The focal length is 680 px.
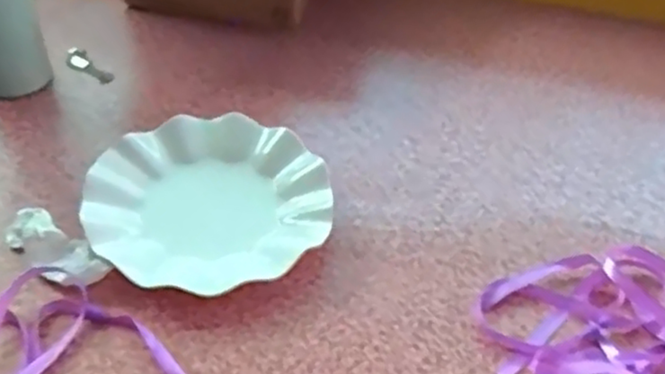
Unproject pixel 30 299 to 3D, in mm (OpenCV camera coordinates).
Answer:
(-206, 77, 463)

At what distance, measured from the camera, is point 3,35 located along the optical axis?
596mm

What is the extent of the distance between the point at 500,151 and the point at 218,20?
0.329 m

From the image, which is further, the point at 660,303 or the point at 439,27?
the point at 439,27

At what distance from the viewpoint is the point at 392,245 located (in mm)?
521

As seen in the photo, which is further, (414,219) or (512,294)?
(414,219)

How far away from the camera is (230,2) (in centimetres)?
72.2

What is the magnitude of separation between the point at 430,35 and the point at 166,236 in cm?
37.6

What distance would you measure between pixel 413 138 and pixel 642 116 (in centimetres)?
22.5

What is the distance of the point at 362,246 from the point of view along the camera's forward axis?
0.519 metres

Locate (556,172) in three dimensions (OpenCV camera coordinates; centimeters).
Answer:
(19.4, -1.3, 58.9)

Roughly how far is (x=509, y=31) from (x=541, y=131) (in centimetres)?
16.8

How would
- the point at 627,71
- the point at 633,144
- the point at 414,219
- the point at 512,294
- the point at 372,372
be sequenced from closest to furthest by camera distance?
the point at 372,372, the point at 512,294, the point at 414,219, the point at 633,144, the point at 627,71

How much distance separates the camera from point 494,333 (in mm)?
472

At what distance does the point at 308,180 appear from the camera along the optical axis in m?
0.543

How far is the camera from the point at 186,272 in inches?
18.71

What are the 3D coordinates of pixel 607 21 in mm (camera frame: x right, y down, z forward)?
(322, -195, 798)

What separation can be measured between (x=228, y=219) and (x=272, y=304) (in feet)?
0.262

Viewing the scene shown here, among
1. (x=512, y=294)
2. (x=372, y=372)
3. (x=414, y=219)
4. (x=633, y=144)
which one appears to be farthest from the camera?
(x=633, y=144)

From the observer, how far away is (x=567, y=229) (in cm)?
54.2

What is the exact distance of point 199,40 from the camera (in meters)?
0.708

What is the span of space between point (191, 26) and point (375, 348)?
1.389ft

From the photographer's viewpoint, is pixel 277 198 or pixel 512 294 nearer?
pixel 512 294
